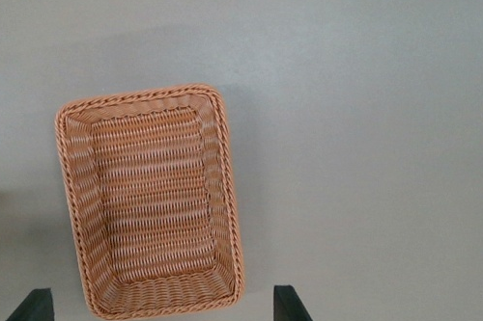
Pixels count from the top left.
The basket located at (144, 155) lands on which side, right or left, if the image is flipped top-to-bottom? Left
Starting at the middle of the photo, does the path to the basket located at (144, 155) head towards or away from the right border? Away from
